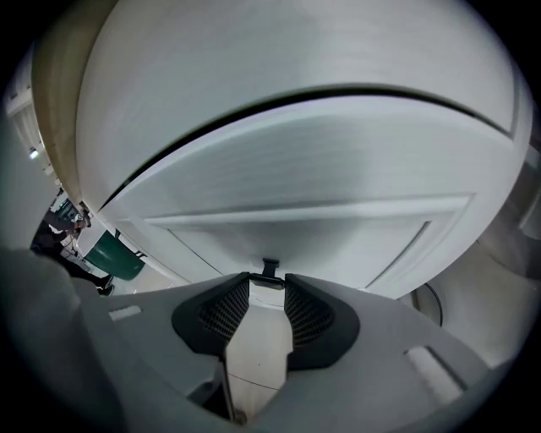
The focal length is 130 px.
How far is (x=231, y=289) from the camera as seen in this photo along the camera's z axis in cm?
8.0

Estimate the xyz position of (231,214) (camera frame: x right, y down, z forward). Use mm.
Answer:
(-26, 1, 85)

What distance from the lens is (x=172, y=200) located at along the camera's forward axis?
0.09 metres

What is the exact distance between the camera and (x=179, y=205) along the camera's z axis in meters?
0.09

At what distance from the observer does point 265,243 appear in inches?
4.00

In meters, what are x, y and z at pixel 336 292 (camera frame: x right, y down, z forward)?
(0.043, 0.050, 0.068)

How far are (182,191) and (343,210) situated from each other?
0.340 ft

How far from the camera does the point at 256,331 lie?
1.439 ft

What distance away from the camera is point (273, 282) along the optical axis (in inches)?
4.01

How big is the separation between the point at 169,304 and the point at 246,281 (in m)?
0.06

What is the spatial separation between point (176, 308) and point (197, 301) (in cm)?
1.2

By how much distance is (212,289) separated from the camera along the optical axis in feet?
0.23

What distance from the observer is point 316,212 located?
0.07 metres

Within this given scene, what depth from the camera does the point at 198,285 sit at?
0.07 m

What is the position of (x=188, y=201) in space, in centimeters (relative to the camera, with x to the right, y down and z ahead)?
(-6.0, -0.8, 8.5)
